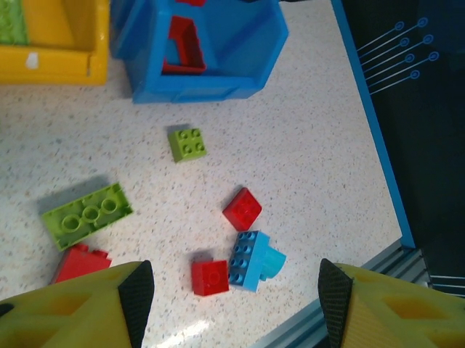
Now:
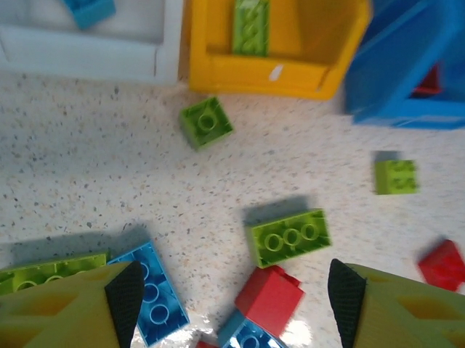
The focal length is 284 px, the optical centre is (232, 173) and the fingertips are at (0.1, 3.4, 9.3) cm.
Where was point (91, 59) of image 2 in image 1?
out of view
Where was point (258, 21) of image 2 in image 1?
[11, 11]
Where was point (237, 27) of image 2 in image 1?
out of view
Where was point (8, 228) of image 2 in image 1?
out of view
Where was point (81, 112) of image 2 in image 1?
out of view
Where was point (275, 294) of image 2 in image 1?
[78, 271]
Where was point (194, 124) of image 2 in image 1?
out of view
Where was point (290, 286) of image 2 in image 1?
[97, 259]
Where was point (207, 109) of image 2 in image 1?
out of view
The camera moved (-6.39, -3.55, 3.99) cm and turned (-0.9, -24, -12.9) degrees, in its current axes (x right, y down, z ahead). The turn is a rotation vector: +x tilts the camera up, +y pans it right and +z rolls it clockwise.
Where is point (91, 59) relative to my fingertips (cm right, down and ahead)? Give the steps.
Same point in image 1: out of view, so can't triangulate
Depth by eye ~ 18.3 cm
Right of the camera ~ -9.2 cm
Down from the camera ~ -7.5 cm
Offset = (right, down, depth) - fingertips = (-9.2, -7.5, 18.3) - (0.1, 3.4, 9.3) = (-9.3, -10.9, 9.0) cm
Would closing now pinch that exact spot? no
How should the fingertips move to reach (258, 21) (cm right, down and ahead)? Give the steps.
Same point in image 1: (11, 11)
Lens distortion: small
With the camera's turn undone = (11, 11) rotated by (0.9, 24, 12.9) degrees = (193, 7)
Shift in x = 193 - 258 = -65 px
Pixels from centre = 193 - 232 = -39 px
Depth = (focal length * move right - pixels from centre * move ahead) / shift = (284 * (-6.39) - (-39) * 3.99) / (-65) = (-1814.76 - (-155.61)) / (-65) = -1659.15 / (-65) = 25.5 cm
Right of the camera ~ 2.3 cm
Down from the camera ~ -13.9 cm
Offset = (right, down, depth) - fingertips = (2.3, -13.9, 25.5) - (0.1, 3.4, 9.3) = (2.2, -17.3, 16.2) cm
Would closing now pinch that exact spot? no
